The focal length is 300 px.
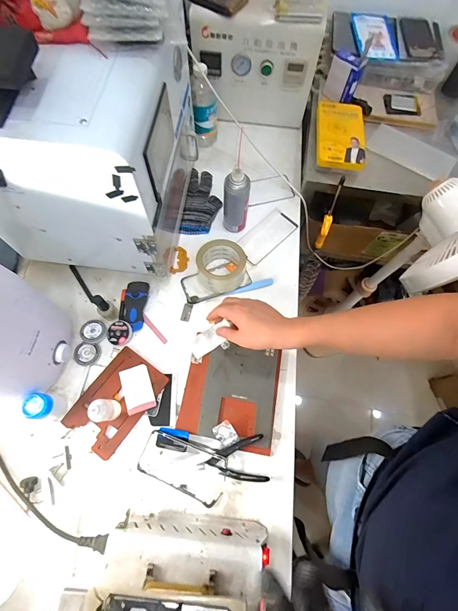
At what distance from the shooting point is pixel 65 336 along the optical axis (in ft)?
1.79

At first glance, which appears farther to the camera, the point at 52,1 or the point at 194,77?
the point at 194,77

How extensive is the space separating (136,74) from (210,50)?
1.240 feet

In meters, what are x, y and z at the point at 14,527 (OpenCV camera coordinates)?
(-0.328, 0.339, 0.463)

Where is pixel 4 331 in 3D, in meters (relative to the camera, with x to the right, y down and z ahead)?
(-0.303, 0.035, 0.409)

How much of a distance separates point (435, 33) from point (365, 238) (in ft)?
1.63

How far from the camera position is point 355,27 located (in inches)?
29.63

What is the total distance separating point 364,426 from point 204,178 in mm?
1084

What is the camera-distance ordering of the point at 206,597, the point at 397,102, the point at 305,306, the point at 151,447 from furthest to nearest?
the point at 305,306 → the point at 397,102 → the point at 151,447 → the point at 206,597

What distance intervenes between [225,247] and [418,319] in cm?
37.4

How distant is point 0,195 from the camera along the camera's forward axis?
438mm

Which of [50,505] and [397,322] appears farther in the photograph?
[50,505]

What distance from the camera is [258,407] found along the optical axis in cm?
54.4

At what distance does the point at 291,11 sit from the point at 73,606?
3.212ft

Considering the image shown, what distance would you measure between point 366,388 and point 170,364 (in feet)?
3.17

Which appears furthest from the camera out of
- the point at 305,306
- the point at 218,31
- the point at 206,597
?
the point at 305,306

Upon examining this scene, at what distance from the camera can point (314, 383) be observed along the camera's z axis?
1.22 metres

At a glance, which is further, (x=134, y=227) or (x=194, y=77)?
(x=194, y=77)

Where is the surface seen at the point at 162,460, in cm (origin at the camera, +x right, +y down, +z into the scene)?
(-11.3, 26.4, 51.5)

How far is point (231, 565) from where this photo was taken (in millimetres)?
401

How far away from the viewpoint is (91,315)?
2.009 feet

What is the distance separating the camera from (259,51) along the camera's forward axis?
2.133 feet

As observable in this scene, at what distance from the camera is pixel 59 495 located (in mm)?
484
